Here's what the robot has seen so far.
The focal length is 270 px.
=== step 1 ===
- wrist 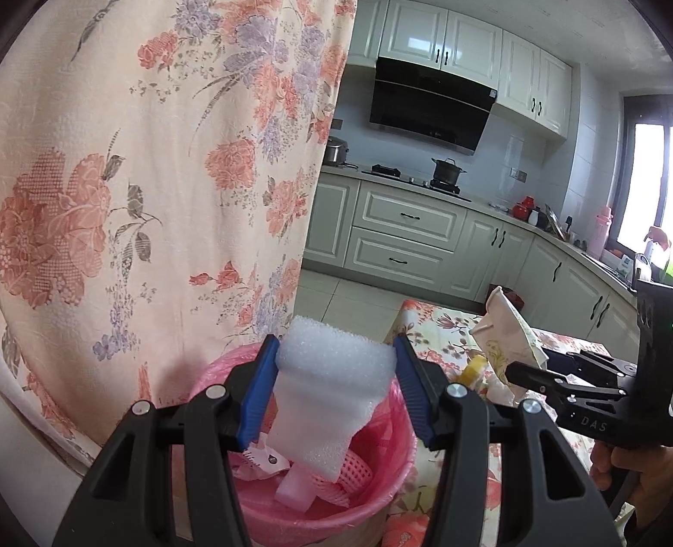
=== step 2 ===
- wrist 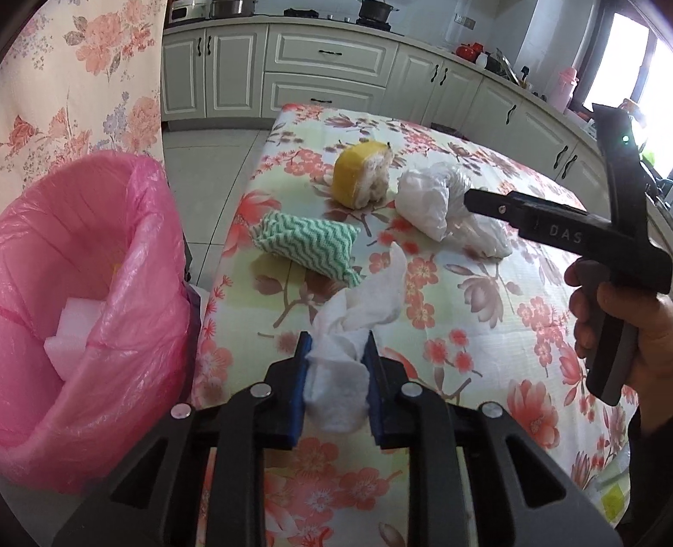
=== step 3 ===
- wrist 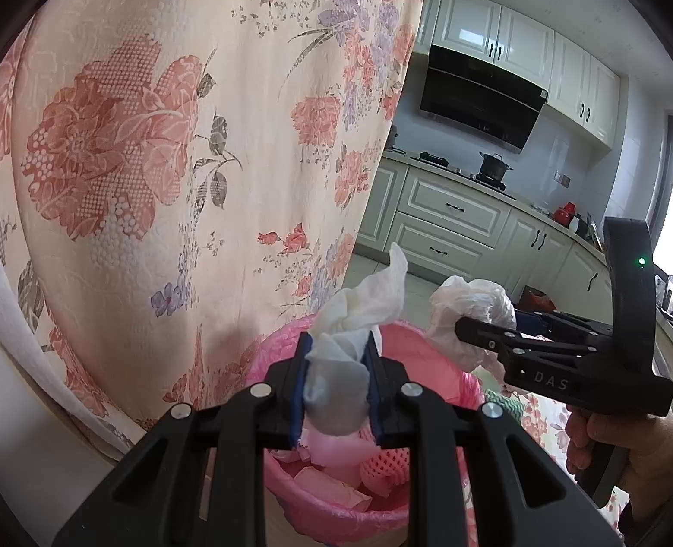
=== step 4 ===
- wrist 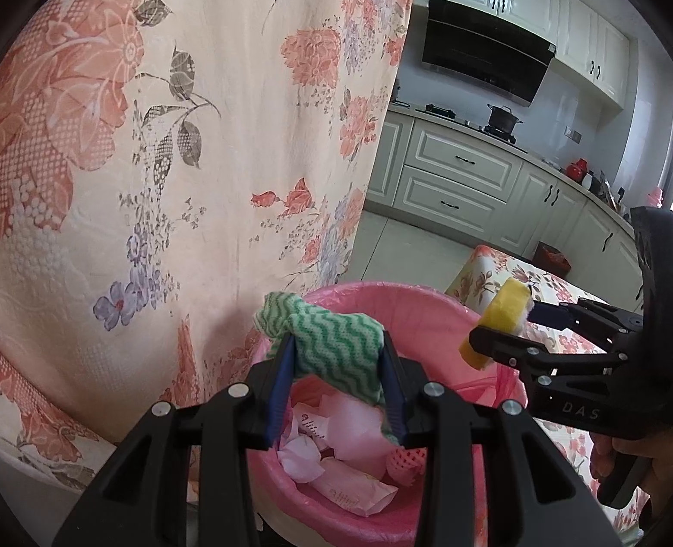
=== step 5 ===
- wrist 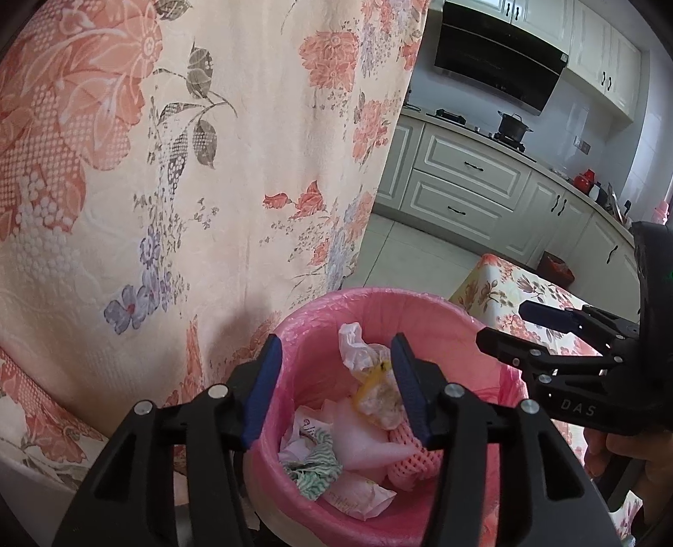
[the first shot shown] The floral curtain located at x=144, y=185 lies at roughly 17.8 cm from the camera.
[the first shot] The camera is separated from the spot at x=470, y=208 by 156.6 cm.
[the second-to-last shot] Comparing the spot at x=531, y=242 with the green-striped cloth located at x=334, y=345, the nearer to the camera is the green-striped cloth located at x=334, y=345.
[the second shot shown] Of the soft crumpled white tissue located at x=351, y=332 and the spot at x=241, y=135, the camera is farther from the spot at x=241, y=135.
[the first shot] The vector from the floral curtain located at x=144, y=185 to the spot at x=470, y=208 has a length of 177.6 cm.
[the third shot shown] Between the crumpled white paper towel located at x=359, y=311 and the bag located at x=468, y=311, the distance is 10.5 cm.
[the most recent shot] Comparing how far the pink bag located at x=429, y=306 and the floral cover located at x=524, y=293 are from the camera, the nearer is the pink bag.
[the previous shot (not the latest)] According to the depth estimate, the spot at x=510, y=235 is 154.2 cm from the camera.
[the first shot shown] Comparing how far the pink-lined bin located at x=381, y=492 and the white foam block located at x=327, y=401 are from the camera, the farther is the pink-lined bin.
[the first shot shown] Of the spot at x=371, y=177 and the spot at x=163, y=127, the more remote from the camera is the spot at x=371, y=177.
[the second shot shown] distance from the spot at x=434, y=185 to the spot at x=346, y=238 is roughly 9.1 cm
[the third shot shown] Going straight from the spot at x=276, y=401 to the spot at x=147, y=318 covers 9.1 cm.
